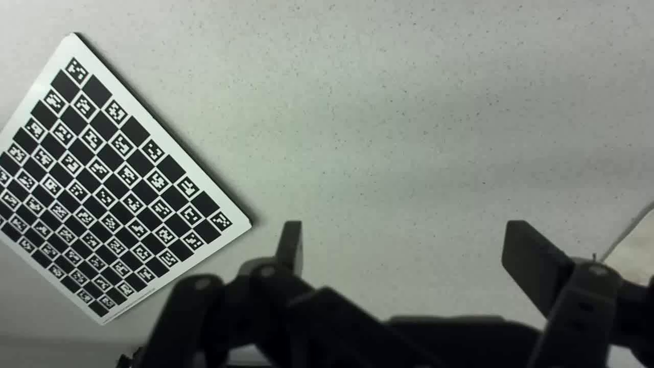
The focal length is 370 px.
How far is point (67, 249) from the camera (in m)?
0.587
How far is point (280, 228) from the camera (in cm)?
51.2
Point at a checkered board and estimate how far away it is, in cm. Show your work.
Position in the image: (116, 213)
Opposite edges: (15, 112), (171, 279)
Apparent span = sqrt((171 - 15)**2 + (279 - 112)**2) = 229 px
Physical span ~ 30.3 cm
Distance from the camera = focal length * physical span / apparent span = 370 * 30.3 / 229 = 49.0 cm
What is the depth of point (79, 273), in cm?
60.6
